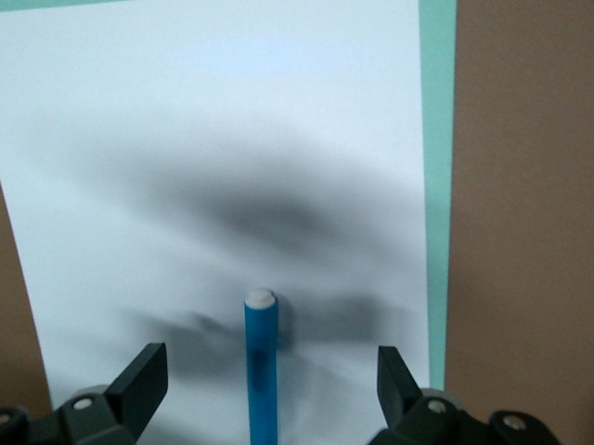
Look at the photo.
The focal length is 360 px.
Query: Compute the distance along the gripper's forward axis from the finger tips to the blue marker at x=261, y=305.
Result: Approximately 0.8 inches.
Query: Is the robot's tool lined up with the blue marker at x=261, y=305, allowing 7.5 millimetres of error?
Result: no
